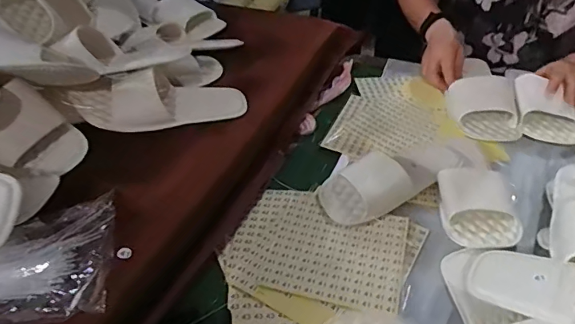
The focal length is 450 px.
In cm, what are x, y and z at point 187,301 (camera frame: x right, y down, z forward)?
(-11.8, 16.5, 53.4)

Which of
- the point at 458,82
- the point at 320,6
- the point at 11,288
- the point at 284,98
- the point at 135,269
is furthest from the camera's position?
the point at 320,6

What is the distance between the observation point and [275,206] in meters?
0.652

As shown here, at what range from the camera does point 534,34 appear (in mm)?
936

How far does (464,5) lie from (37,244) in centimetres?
94.1

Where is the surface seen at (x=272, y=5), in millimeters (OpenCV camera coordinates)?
(-48, -495, 1433)

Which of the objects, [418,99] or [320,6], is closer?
[418,99]

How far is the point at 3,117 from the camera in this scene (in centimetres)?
51.7

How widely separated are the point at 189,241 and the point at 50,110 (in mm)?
254

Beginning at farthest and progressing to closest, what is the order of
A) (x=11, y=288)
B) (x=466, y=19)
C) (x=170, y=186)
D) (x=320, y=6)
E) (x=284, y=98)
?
(x=320, y=6) > (x=466, y=19) > (x=284, y=98) > (x=170, y=186) > (x=11, y=288)

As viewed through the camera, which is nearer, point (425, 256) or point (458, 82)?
point (425, 256)

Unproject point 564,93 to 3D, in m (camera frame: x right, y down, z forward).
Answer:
(0.470, -0.117, 0.766)

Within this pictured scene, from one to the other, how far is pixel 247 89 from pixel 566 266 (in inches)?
19.12

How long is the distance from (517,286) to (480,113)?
14.87 inches

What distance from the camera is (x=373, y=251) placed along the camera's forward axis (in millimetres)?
585

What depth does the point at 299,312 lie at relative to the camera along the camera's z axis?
1.708 ft

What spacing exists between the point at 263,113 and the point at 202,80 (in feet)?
0.349

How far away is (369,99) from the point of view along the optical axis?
84.9cm

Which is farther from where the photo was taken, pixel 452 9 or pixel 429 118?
pixel 452 9

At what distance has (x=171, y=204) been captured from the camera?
52.3 cm

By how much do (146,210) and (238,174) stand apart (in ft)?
0.437

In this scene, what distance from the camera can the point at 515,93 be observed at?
0.787 m

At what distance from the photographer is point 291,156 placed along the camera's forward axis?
2.451 feet
